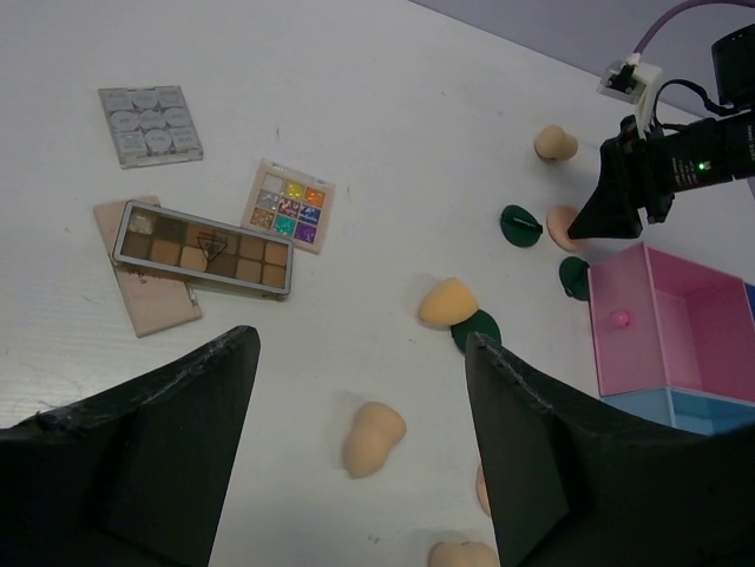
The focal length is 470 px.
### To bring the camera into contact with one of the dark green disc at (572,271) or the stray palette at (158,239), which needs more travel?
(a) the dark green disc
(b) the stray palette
(a) the dark green disc

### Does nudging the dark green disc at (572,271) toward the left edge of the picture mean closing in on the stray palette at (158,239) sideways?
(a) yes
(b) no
(a) yes

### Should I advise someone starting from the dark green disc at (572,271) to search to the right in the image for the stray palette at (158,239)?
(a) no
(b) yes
(a) no

